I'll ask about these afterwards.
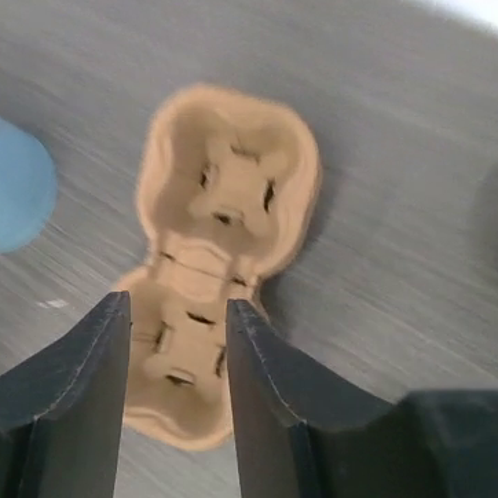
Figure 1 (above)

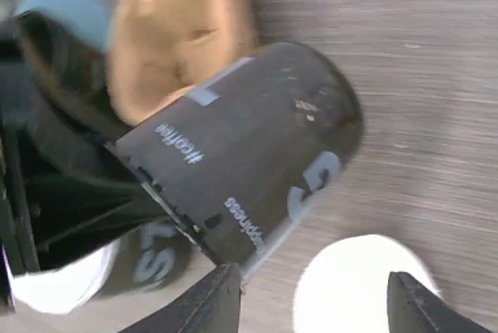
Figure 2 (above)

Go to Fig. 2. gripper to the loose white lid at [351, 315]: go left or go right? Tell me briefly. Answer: From what I can see, right.
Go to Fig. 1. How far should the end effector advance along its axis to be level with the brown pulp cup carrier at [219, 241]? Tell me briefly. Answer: Something like 13.3 cm.
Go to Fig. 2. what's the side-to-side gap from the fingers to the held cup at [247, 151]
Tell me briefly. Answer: About 2.4 cm left, I think.
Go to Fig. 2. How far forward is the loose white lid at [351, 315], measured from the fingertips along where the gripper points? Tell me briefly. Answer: About 7.5 cm along the axis.
